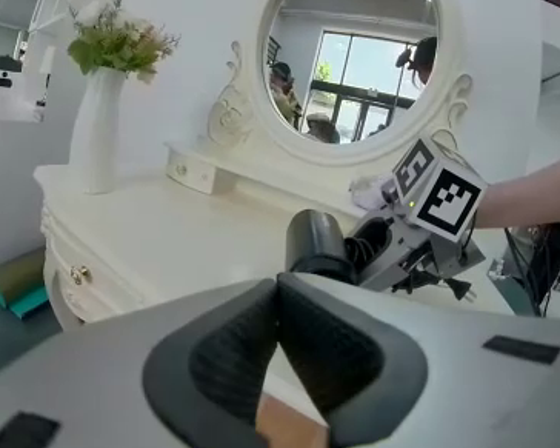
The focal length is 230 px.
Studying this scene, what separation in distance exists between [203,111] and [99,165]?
0.377 m

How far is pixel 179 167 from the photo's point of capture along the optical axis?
1.786ft

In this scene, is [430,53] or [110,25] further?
[430,53]

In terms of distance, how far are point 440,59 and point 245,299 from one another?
56.4 centimetres

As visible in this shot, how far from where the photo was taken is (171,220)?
1.297ft

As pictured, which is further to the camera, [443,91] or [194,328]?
[443,91]

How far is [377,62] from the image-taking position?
0.432 metres

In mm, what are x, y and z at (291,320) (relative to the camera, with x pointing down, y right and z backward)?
(45, 5, -109)

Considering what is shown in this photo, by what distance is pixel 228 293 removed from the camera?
0.102 metres

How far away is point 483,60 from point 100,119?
81.9cm

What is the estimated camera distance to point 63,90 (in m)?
0.705

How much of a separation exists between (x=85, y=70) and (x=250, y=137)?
405 mm

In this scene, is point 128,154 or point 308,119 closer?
point 308,119

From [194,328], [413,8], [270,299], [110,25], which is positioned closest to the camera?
[194,328]

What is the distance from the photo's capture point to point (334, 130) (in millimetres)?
513

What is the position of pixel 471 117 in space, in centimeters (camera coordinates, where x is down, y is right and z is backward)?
(-21.0, 43.7, -39.6)

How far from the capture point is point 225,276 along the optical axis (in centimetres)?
31.0

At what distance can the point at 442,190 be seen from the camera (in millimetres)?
185

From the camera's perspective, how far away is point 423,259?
0.753 ft

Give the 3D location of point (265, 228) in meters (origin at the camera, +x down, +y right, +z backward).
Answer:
(0.010, -0.029, -0.472)

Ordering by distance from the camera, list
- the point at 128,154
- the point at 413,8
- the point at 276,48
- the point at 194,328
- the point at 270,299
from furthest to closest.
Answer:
1. the point at 128,154
2. the point at 276,48
3. the point at 413,8
4. the point at 270,299
5. the point at 194,328

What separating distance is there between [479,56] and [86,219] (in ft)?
2.786

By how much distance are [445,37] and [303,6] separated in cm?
37.6
